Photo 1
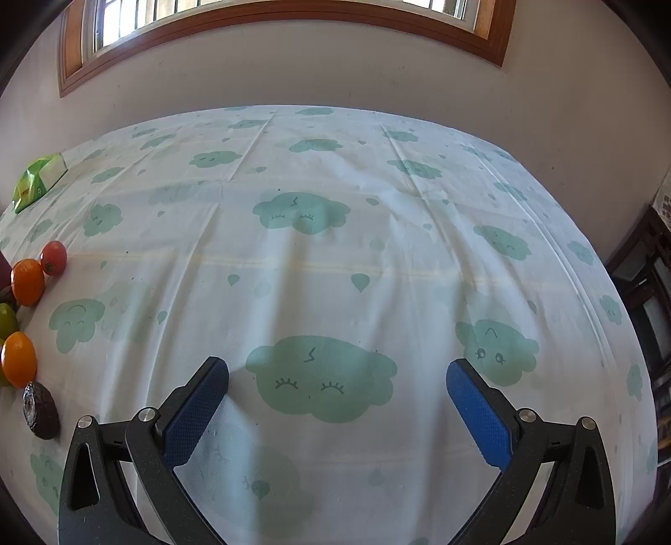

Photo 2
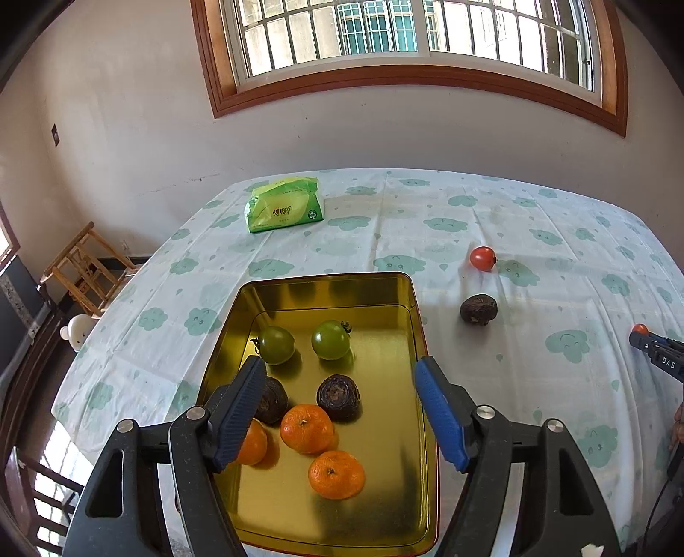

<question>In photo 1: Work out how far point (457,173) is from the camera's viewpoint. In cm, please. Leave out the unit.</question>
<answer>28.4</answer>
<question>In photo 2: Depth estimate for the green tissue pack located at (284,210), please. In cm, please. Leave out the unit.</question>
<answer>42.4</answer>
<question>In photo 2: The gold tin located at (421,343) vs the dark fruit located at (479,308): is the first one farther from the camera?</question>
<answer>no</answer>
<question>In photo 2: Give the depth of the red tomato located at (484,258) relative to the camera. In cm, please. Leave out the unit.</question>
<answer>29.3</answer>
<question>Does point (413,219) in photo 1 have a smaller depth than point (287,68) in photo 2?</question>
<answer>yes</answer>
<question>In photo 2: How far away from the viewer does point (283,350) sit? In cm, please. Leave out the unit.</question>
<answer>23.8</answer>
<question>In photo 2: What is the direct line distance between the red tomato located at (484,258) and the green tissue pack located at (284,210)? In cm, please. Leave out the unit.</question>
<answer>31.7</answer>
